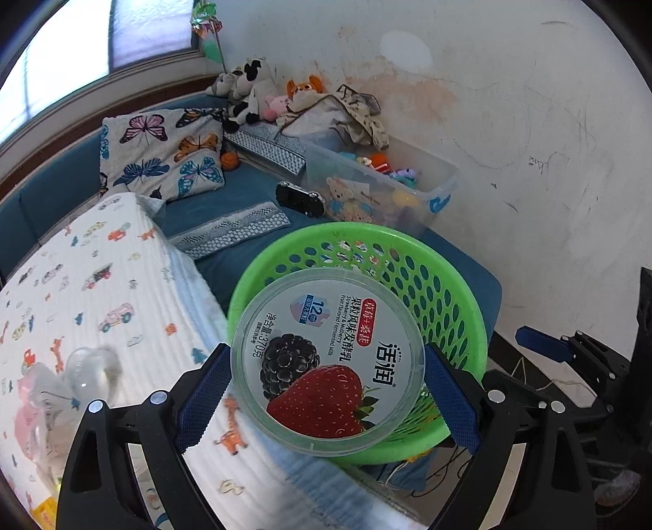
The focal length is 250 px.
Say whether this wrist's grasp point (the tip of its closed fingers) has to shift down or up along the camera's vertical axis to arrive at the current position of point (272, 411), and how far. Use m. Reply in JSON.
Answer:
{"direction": "down", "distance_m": 0.024}

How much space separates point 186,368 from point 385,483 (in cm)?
45.2

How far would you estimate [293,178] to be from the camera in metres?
0.866

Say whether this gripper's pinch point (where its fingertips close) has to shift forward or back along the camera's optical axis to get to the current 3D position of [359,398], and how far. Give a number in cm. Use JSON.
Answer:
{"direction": "back", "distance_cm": 3.0}

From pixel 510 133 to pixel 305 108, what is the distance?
0.725 m

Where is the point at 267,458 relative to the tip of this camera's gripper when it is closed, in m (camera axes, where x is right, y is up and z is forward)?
(-0.042, -0.099, 0.017)

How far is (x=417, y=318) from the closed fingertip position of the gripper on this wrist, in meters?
0.257

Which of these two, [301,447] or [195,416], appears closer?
[195,416]

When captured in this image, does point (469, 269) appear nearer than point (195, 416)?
No

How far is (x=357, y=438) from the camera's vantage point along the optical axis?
0.092m

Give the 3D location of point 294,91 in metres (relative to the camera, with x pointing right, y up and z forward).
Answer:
(-0.128, 0.763, 0.818)

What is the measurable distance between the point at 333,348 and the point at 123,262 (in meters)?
0.303

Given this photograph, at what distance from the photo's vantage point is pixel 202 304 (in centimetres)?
22.9

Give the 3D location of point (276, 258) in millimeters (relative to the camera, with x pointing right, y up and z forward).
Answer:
(-55, 22, 276)

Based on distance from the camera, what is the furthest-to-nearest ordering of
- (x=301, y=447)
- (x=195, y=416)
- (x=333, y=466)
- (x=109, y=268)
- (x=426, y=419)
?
(x=109, y=268)
(x=426, y=419)
(x=333, y=466)
(x=301, y=447)
(x=195, y=416)

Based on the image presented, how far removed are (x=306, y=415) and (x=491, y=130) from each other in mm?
809

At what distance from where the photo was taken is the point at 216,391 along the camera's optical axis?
89 mm

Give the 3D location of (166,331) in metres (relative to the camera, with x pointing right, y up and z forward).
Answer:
(-0.151, -0.051, 0.201)

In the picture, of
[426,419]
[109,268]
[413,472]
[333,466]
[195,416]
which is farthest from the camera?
[413,472]

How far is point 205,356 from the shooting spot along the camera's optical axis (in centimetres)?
19.3

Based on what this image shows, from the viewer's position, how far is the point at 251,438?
0.156m

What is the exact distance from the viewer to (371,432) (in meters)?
0.092

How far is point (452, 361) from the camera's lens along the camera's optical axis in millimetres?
253

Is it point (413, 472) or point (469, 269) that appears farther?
point (469, 269)

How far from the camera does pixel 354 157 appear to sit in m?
0.795

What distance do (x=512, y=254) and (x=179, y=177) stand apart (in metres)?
1.247

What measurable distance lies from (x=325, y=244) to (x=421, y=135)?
2.107 ft
